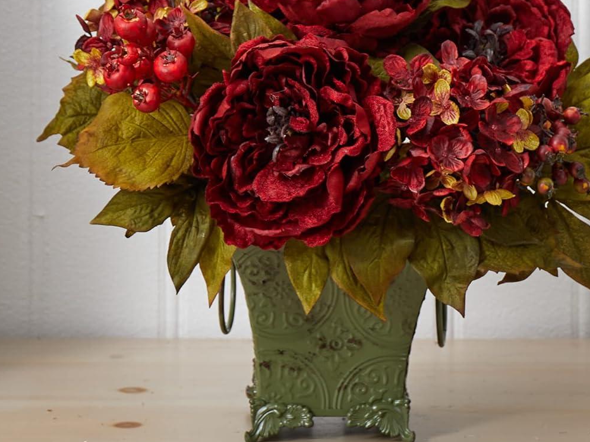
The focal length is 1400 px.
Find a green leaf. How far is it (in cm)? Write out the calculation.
Position in the image: (136, 144)
Endpoints: (75, 147), (189, 143)
Size in pixels = sqrt((189 - 75)^2 + (147 - 143)^2) = 114 px
Physical size: about 7.2 cm
Depth = focal length * physical size / size in pixels = 1400 * 7.2 / 114 = 88.4 cm
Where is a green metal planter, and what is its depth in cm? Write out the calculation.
Position in the image: (327, 351)
Endpoints: (248, 312), (407, 394)
Size in pixels = sqrt((407 - 248)^2 + (394 - 312)^2) = 179 px
Physical size: about 12.3 cm
Depth = focal length * physical size / size in pixels = 1400 * 12.3 / 179 = 96.2 cm
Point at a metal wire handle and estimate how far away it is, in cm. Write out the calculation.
Position in the image: (232, 303)
Endpoints: (224, 334), (233, 264)
Size in pixels = sqrt((233 - 224)^2 + (334 - 264)^2) = 71 px
Physical size: about 5.1 cm
Depth = focal length * physical size / size in pixels = 1400 * 5.1 / 71 = 100.6 cm
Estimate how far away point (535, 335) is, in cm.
133.5
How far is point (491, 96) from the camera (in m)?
0.845
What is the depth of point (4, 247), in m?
1.319
